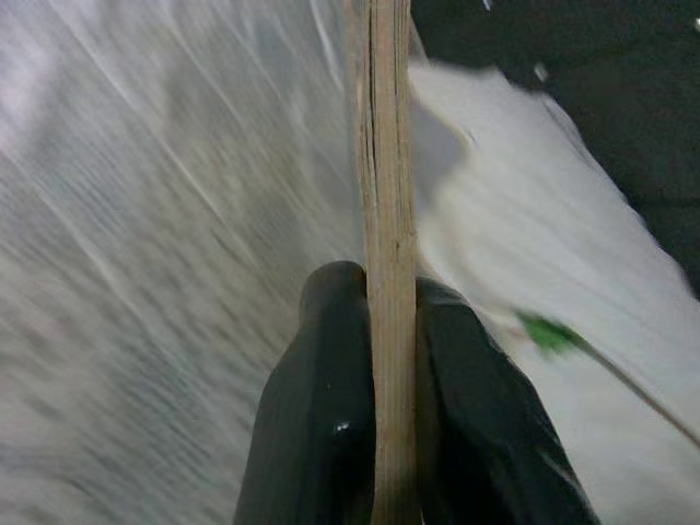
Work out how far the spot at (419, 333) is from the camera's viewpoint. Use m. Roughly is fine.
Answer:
0.07
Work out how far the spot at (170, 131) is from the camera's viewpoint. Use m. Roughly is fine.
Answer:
0.31
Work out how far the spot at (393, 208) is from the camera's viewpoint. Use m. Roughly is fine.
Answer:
0.08
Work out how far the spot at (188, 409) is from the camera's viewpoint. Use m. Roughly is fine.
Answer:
0.22
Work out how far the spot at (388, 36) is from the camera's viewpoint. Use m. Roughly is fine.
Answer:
0.09
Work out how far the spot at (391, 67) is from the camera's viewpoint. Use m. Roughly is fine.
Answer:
0.09
